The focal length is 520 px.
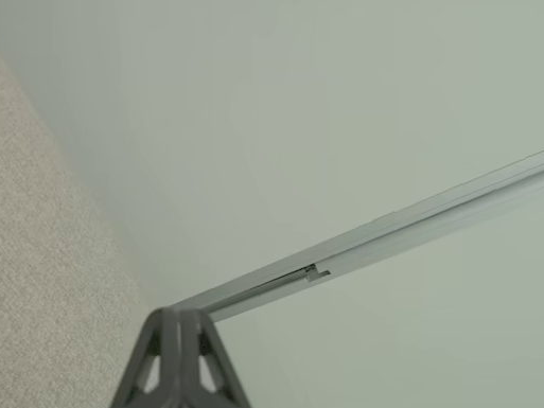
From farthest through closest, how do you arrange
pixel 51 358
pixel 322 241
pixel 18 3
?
pixel 322 241 > pixel 18 3 > pixel 51 358

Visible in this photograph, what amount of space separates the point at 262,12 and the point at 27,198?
1.459ft

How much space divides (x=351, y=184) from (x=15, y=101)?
494 mm

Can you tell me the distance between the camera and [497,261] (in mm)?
835

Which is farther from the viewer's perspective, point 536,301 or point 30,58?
point 536,301

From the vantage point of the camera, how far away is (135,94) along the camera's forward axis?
686 mm

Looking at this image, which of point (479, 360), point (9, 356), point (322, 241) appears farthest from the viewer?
point (479, 360)

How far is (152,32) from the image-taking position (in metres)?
0.663

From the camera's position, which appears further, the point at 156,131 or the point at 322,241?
the point at 322,241

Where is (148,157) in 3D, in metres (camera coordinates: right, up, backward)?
(-0.169, 0.065, -0.718)

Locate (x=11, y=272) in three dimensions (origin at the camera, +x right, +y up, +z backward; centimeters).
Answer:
(-13.5, -3.4, -25.2)

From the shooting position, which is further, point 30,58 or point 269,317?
point 269,317

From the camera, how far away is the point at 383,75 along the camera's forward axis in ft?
2.338

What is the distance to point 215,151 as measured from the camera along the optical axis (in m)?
0.726

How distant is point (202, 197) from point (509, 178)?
431mm

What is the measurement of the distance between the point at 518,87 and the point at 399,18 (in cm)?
18.2

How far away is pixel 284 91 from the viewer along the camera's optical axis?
27.85 inches

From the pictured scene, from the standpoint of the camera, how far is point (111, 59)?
26.28 inches

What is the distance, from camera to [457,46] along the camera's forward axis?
70.9 cm

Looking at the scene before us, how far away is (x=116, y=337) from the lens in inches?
13.02

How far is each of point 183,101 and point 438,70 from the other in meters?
0.322

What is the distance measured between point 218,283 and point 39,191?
1.627 ft

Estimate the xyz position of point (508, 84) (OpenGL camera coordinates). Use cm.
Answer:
(29.4, 14.7, -73.3)
